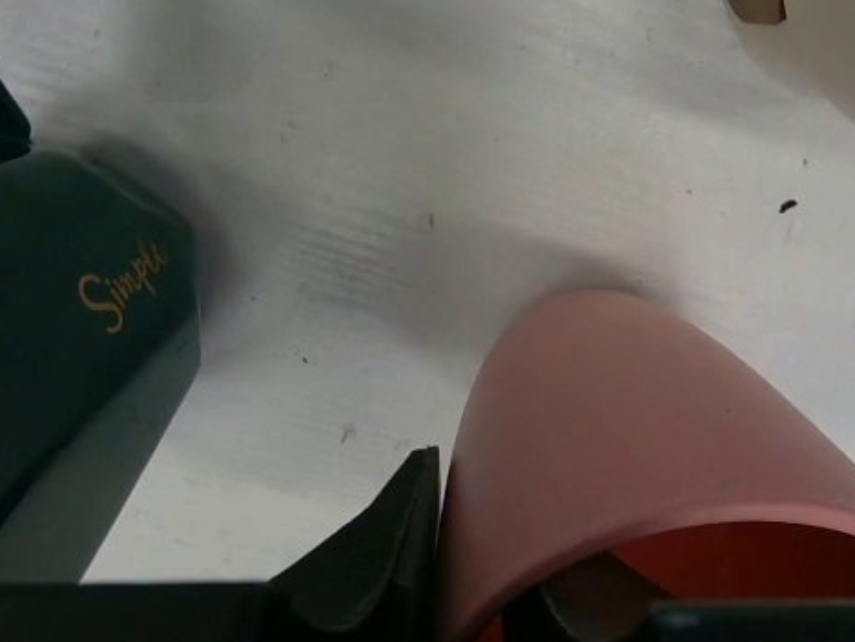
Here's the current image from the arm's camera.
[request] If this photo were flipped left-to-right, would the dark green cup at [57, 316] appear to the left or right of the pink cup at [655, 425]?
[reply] Right.
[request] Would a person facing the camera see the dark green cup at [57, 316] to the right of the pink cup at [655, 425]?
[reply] Yes.
